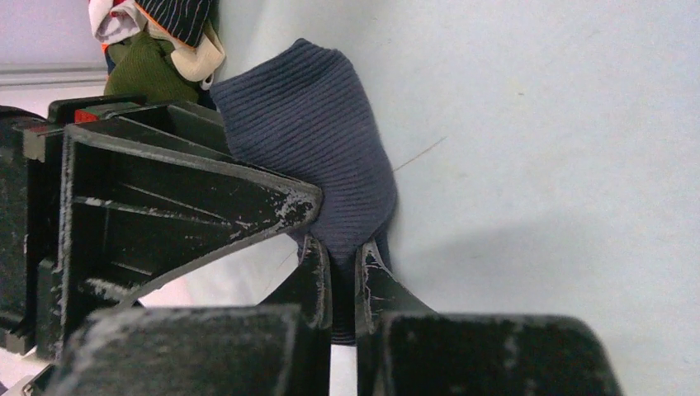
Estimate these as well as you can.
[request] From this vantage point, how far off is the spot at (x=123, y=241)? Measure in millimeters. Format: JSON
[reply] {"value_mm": 134}
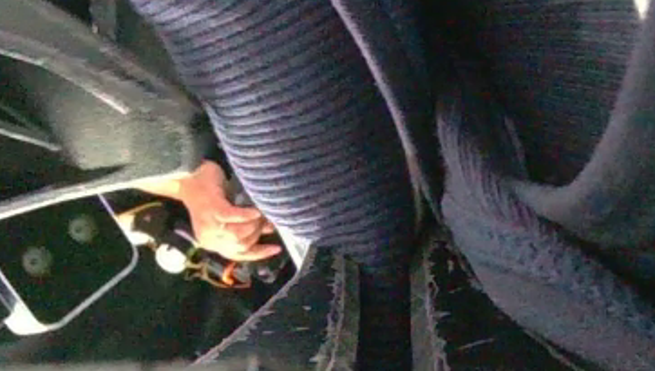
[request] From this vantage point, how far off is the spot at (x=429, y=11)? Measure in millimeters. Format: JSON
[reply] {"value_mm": 121}
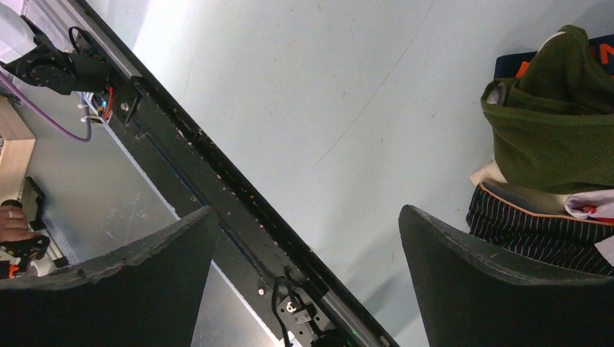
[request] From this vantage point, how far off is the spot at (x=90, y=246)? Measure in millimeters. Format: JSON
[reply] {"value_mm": 685}
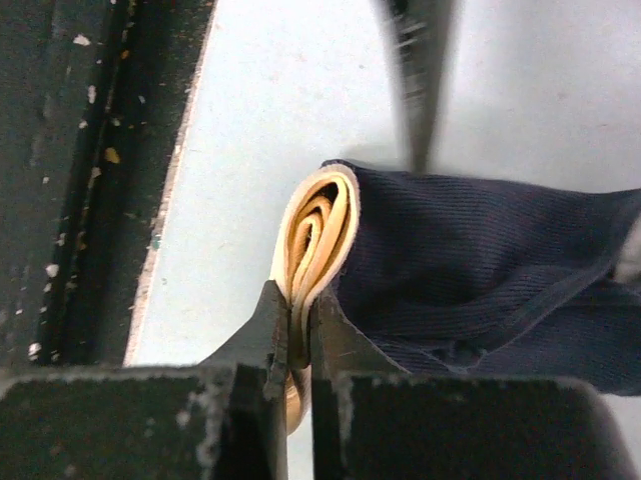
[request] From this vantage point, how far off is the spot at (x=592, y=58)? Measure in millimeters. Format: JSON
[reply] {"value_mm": 206}
